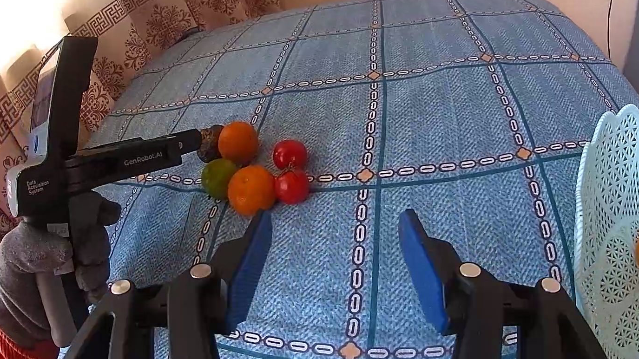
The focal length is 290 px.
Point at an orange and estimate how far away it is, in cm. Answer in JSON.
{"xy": [252, 184], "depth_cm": 20.2}
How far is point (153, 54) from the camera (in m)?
0.578
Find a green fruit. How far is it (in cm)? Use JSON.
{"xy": [218, 172], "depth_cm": 22.1}
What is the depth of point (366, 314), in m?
0.148
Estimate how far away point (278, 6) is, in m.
1.087
